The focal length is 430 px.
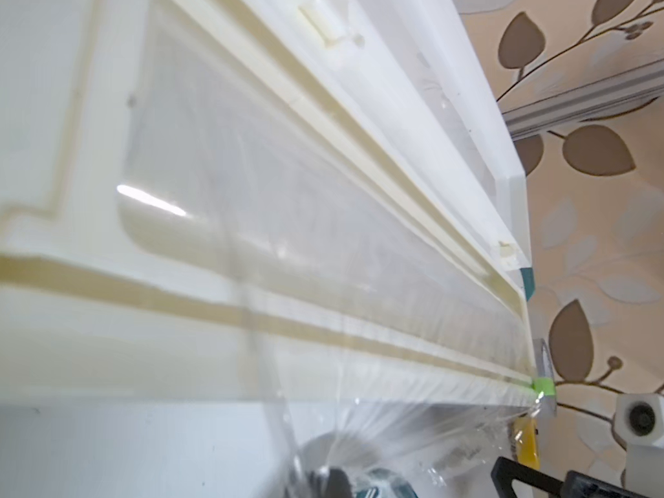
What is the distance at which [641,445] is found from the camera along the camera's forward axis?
12.65 inches

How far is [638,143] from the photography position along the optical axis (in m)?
0.624

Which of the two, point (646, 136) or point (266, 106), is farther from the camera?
point (646, 136)

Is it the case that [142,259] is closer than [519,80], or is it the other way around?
[142,259]

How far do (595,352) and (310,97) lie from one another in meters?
0.661

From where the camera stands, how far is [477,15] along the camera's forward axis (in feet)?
1.538

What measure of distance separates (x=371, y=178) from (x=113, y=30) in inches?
3.32

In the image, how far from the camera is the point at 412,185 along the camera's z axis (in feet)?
0.508

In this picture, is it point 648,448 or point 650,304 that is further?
point 650,304

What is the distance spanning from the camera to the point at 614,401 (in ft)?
1.992

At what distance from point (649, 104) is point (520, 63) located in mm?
215

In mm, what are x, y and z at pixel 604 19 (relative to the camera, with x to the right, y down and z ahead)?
(310, -245, 501)

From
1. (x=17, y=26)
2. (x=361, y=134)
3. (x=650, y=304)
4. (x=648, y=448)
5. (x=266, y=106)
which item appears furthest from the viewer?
(x=650, y=304)

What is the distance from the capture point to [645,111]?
2.045 feet

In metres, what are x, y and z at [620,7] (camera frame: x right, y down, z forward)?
(0.315, -0.248, 0.482)

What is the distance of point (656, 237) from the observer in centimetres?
60.2

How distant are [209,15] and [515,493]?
34.1 cm

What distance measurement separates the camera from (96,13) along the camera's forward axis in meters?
0.058

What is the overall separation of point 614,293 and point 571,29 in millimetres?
339

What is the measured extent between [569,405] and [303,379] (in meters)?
0.662

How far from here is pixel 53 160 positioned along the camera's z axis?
0.050 meters

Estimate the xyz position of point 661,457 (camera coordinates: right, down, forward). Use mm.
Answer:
(230, 137, 311)

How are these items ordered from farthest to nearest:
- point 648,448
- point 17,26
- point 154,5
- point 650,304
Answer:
1. point 650,304
2. point 648,448
3. point 154,5
4. point 17,26
